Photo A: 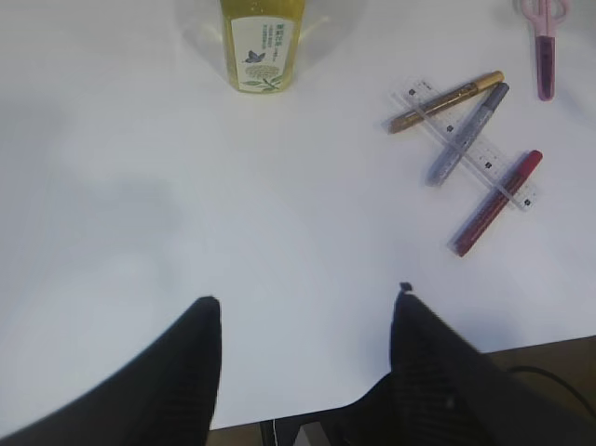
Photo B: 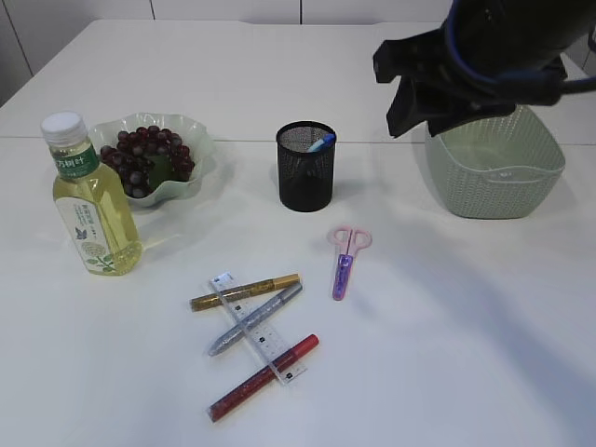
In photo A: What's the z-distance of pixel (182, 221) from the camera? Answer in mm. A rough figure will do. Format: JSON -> {"answer_mm": 409}
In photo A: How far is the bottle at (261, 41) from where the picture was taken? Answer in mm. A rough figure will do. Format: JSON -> {"answer_mm": 342}
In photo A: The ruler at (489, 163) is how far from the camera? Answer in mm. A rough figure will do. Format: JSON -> {"answer_mm": 451}
